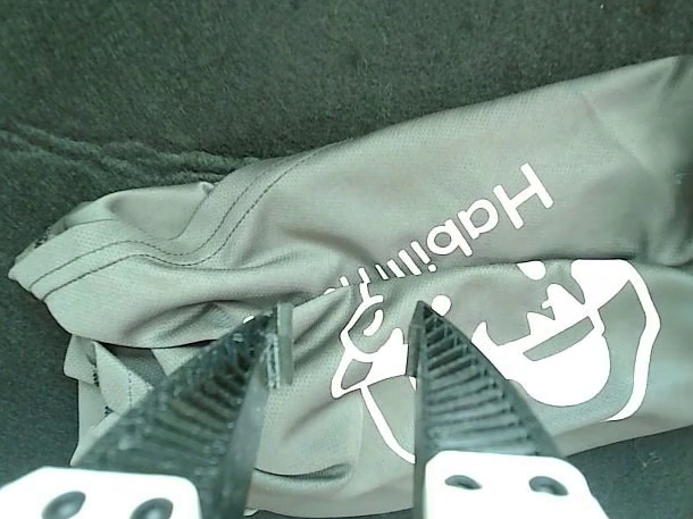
Estimate how far from the lens the grey shirt at column 458, row 245 is. Answer in m. Round it.

About 0.20 m from the camera.

Estimate how far from the lens the surface at column 598, row 170 is. Answer in m. Round it.

About 0.20 m from the camera.

Estimate how far from the lens the surface at column 177, row 184 is. Answer in m. Round it.

About 0.21 m from the camera.

Estimate how far from the lens the surface at column 189, row 510 is. Answer in m. Round it.

About 0.07 m from the camera.

Estimate how far from the lens the surface at column 26, row 444 is. Answer in m. Round it.

About 0.24 m from the camera.

Estimate how far from the lens the surface at column 118, row 220 is. Answer in m. Round it.

About 0.20 m from the camera.

Depth of the surface at column 33, row 367 from the viewer? Answer in m. Round it.

Roughly 0.23 m from the viewpoint.

Please report the distance between the lens and the surface at column 38, row 220. Answer in m. Round it.

I'd estimate 0.21 m.

